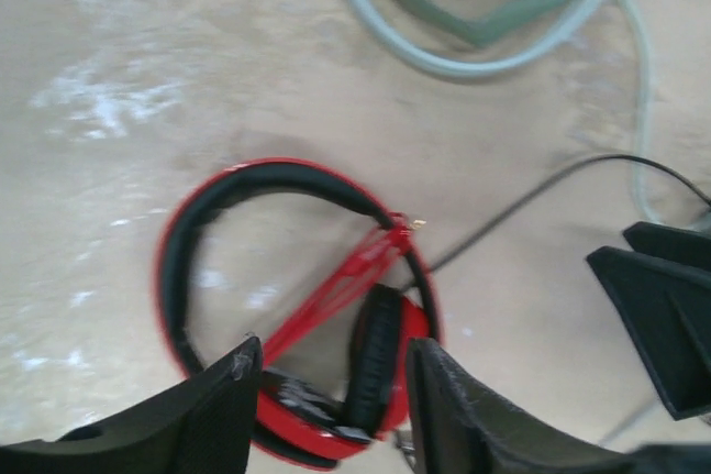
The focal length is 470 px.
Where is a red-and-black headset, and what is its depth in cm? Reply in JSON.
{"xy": [312, 431], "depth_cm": 25.7}
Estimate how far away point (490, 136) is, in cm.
34.4
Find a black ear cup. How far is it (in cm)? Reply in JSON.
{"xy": [377, 330], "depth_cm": 28.3}
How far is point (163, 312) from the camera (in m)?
0.273
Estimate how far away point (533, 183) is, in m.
0.359
